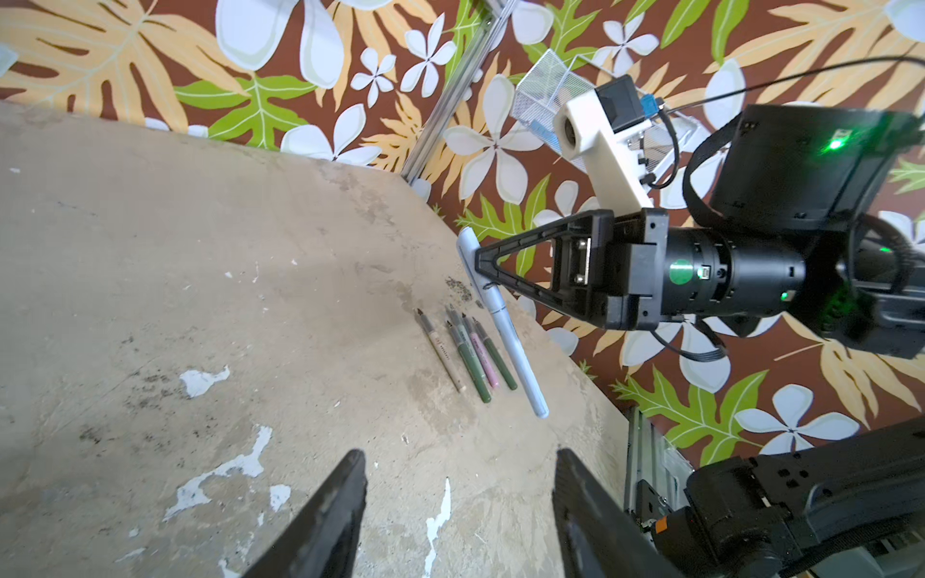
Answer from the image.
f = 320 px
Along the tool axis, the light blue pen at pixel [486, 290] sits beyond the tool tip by 0.136 m.
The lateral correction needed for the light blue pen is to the right.
